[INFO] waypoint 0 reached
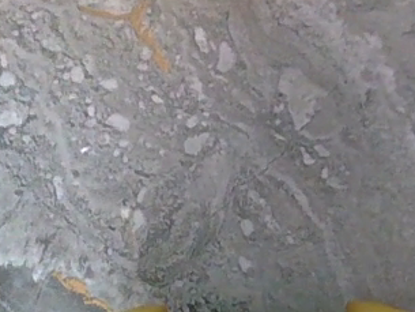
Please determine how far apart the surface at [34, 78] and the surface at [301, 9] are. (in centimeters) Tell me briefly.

roughly 5.4 centimeters

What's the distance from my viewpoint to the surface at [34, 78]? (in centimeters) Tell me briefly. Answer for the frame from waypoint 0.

About 10.7 centimeters.

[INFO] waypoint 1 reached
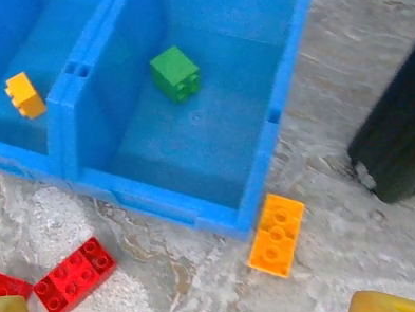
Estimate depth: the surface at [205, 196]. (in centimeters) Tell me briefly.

Roughly 37.1 centimeters.

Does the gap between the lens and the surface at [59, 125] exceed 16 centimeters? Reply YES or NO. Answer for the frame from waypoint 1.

YES

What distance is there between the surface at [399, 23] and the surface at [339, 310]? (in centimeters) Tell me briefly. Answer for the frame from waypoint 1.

They're about 31.9 centimeters apart.

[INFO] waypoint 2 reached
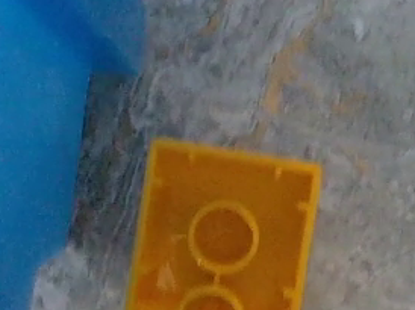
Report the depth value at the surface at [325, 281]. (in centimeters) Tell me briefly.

Somewhere near 12.7 centimeters.

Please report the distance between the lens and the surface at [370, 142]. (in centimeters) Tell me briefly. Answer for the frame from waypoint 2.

Estimated at 12.9 centimeters.

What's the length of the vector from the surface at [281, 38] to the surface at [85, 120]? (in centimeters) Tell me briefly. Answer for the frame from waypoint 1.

Around 23.1 centimeters, point to point.

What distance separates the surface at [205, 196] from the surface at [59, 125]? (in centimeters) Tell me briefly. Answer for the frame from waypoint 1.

About 14.2 centimeters apart.

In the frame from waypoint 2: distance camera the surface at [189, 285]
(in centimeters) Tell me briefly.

Estimated at 10.9 centimeters.

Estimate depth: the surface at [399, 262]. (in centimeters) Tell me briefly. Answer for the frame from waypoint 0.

Approximately 9.5 centimeters.

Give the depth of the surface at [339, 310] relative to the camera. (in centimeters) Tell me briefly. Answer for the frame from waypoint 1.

Close to 33.3 centimeters.

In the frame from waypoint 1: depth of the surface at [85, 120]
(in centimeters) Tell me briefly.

That's 31.1 centimeters.

